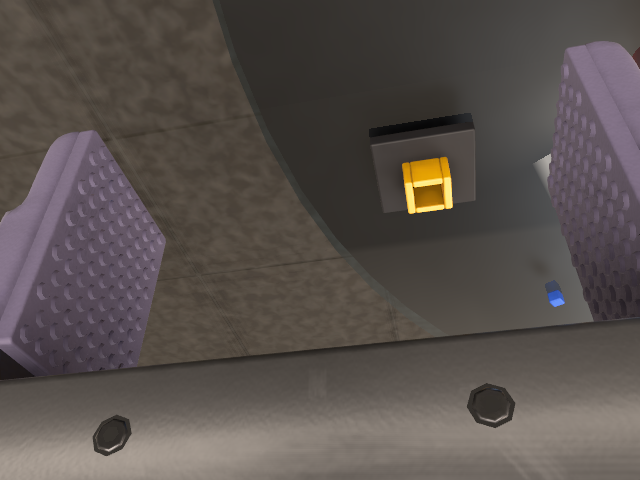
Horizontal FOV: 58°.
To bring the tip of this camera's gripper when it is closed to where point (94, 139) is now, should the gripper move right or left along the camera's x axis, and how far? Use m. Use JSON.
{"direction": "left", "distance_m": 0.050}

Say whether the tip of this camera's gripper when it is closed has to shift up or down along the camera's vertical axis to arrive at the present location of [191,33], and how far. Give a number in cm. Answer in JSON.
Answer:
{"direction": "up", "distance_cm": 42.9}

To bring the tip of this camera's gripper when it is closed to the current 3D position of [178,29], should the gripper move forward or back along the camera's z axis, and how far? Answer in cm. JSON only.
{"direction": "forward", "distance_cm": 112.2}

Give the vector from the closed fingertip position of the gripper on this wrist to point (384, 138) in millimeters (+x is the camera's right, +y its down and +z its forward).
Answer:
(54, -71, 378)

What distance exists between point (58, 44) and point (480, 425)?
1431 millimetres

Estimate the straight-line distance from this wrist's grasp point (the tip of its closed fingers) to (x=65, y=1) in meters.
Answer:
1.290

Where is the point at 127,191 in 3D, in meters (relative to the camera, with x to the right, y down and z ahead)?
(-0.044, -0.011, 0.134)

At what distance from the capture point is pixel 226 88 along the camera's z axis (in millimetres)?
1367

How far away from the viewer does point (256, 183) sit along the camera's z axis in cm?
160.6

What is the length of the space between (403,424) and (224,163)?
152.7 centimetres

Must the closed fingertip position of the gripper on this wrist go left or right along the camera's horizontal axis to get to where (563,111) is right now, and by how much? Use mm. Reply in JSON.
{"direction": "right", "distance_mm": 44}

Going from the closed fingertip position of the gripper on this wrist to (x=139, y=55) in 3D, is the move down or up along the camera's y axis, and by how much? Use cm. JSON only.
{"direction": "up", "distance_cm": 39.5}

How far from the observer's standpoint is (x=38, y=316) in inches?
3.83

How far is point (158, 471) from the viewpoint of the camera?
64 mm

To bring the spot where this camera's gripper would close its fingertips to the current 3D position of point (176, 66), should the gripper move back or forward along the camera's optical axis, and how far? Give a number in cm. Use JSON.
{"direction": "forward", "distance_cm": 119.2}

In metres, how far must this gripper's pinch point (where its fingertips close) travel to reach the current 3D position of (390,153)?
0.391

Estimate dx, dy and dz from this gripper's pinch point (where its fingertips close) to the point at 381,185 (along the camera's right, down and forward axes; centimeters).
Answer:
(5.5, -3.3, 41.3)

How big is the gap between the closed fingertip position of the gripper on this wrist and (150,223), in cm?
4.9

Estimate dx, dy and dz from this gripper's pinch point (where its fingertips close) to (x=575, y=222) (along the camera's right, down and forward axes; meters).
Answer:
(0.048, 0.015, -0.014)

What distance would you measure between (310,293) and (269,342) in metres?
0.374
